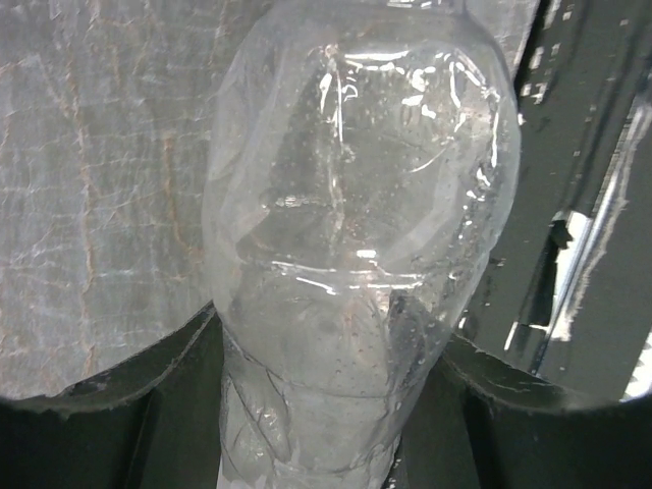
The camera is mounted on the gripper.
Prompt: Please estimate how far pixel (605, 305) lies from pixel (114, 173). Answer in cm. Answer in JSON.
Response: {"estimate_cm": 28.6}

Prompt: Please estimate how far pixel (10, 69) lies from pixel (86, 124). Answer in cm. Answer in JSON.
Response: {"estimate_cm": 4.9}

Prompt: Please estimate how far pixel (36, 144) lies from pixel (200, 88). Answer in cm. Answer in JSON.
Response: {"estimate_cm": 9.8}

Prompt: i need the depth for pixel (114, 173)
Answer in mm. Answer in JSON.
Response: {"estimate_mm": 245}

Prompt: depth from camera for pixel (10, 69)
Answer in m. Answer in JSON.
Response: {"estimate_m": 0.237}

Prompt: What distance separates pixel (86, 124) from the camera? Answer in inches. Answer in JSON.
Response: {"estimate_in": 9.5}

